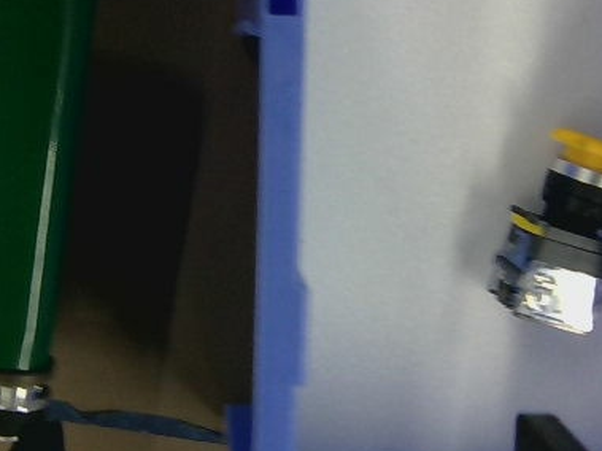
range the surface at column 240, row 146 to the surface at column 329, row 327 (mm): 91
the surface at column 232, row 126 camera range (mm): 336
farther-by the surface at column 240, row 146 vs the surface at column 267, row 40 (mm): 147
the surface at column 111, row 88 depth (from camera) (mm): 325
measured distance the surface at column 246, row 319 to the surface at column 165, row 115 (mm): 106
the surface at column 232, row 126 ↔ the surface at column 267, row 40 distance (mm): 146
sensor-to-surface at column 246, row 319 distance (mm): 359
the surface at column 329, row 327 distance from viewpoint (mm): 331
